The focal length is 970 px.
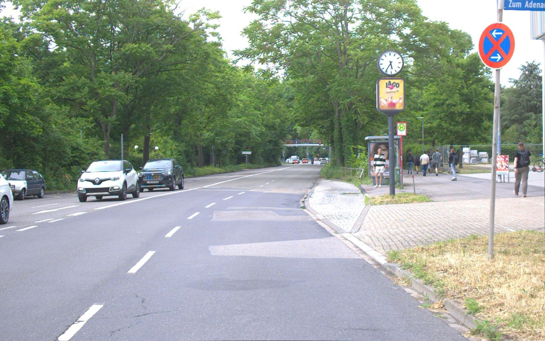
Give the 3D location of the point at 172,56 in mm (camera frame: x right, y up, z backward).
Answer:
(-6491, 7228, -64268)

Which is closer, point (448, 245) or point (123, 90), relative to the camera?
point (448, 245)

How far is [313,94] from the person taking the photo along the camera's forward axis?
72412mm

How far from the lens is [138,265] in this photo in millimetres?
14726

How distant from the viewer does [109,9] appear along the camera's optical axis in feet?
219

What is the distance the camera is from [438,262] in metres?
13.8

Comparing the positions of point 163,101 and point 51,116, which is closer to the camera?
point 51,116

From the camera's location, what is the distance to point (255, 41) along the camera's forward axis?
69.7 metres

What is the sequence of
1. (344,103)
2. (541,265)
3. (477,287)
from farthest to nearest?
(344,103) → (541,265) → (477,287)

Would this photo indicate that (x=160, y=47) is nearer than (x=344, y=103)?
Yes

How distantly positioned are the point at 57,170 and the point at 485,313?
44910 mm

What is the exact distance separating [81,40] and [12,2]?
5567 mm

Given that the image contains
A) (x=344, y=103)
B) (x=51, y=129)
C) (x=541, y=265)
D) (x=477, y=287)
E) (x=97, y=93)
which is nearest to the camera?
(x=477, y=287)

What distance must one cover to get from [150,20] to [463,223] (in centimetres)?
4507

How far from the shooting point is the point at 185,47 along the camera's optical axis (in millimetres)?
65902

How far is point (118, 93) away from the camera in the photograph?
6206cm

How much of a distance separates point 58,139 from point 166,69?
20.4m

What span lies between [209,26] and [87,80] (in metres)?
9.94

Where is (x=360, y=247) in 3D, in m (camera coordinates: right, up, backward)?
(1.65, -1.45, -17.75)

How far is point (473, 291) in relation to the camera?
34.0 ft

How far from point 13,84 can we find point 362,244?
32168 millimetres

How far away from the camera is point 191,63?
72.4 meters

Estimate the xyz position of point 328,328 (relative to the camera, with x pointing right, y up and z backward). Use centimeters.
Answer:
(53, -149, -902)
